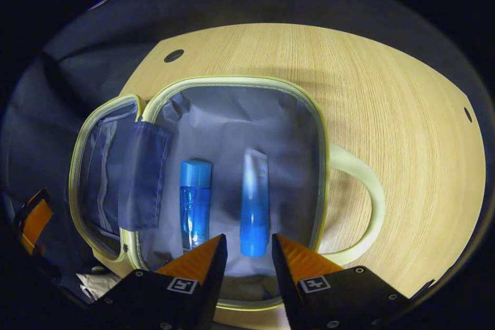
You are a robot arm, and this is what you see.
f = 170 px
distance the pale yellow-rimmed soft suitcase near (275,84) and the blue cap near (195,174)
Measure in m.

It's about 0.153 m.

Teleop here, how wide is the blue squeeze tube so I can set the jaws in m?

It's about 0.030 m across.

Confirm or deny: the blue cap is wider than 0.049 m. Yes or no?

no

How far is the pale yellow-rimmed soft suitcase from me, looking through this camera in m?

The camera is 0.162 m from the pale yellow-rimmed soft suitcase.

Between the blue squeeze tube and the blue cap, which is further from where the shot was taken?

The blue cap is further.

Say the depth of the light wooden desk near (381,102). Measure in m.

The camera is 0.194 m from the light wooden desk.

